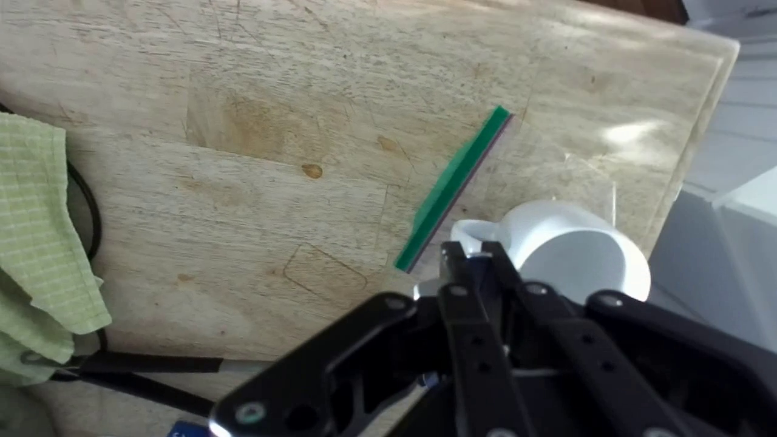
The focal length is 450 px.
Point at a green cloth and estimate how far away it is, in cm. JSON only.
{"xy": [52, 307], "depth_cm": 36.7}
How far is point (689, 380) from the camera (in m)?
0.102
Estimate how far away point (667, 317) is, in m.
0.112
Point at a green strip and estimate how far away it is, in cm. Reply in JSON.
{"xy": [449, 186], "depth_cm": 38.3}
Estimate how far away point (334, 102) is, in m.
0.361
